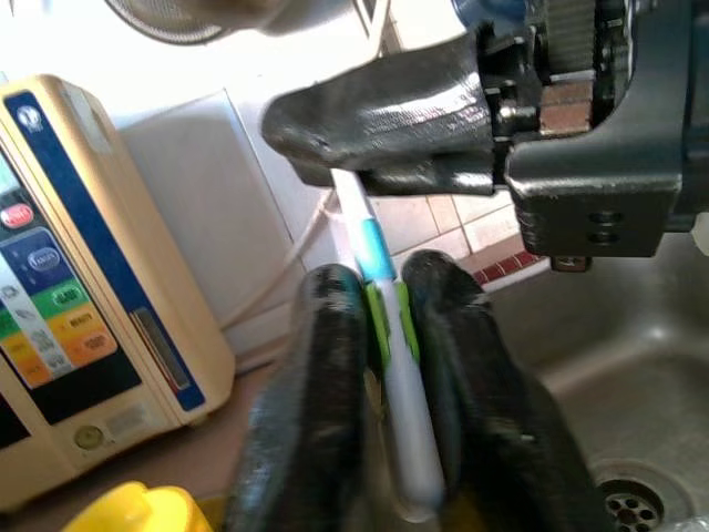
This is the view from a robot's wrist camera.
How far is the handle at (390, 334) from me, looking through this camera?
~84 mm
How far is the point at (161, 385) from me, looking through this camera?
~336 mm
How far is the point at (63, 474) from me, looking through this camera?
~330 mm
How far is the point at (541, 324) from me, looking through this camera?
~460 mm
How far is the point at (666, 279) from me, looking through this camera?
~445 mm
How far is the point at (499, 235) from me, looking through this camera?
~542 mm
